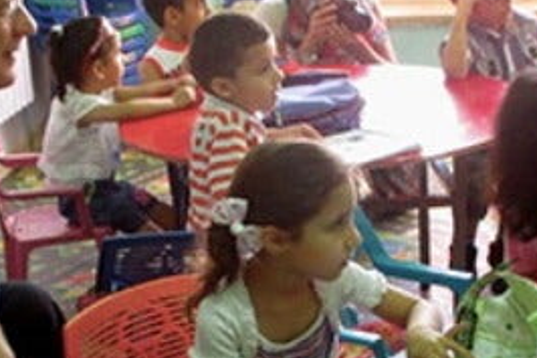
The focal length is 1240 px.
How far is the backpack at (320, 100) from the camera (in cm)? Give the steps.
Endpoints: (268, 114), (362, 114)
Actual size ≈ 24.7 cm
Size in the image = 362 - 268 = 94 px
Distance = focal length × actual size / size in the image = 1240 × 24.7 / 94 = 325.8 cm
